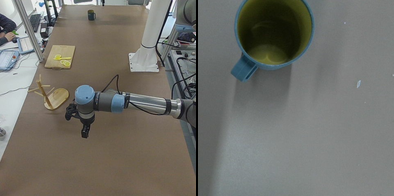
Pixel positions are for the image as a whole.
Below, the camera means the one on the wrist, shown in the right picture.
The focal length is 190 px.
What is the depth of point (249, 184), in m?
0.308
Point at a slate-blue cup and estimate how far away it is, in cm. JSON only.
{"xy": [274, 34], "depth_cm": 29.0}
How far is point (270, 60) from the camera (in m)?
0.294
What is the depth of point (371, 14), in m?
0.302
